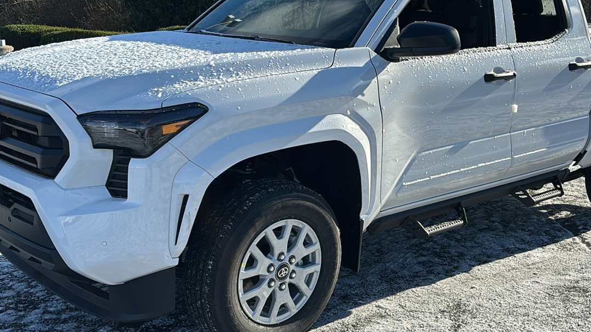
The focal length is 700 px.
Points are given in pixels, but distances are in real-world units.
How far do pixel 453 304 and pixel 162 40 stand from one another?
2.29m

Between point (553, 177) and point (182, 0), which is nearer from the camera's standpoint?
point (553, 177)

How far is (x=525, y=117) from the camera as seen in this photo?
4485mm

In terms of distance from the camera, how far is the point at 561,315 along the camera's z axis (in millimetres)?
3967

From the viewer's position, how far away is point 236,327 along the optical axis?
333 centimetres

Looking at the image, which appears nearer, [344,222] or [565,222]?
[344,222]

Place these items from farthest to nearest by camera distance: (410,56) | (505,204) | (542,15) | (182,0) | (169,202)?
(182,0)
(505,204)
(542,15)
(410,56)
(169,202)

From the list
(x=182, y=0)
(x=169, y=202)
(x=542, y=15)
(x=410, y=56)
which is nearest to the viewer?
(x=169, y=202)

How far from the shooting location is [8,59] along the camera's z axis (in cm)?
385

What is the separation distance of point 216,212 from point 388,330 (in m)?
1.22

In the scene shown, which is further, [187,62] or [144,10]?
[144,10]

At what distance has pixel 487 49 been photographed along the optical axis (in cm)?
430

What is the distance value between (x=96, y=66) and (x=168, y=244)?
95cm

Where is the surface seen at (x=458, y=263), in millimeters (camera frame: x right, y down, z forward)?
(1101, 660, 4771)

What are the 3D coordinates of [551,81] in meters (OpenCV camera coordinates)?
(1.69, -0.56, 4.59)

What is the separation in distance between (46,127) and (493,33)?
9.02ft

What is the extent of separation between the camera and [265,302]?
3.52m

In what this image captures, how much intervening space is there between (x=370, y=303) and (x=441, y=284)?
0.55 m

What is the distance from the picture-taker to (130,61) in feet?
11.3

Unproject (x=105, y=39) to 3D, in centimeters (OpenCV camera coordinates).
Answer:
(-119, -80, 444)

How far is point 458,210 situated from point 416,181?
0.63 metres

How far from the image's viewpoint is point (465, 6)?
15.0 feet

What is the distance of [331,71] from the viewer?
355 centimetres
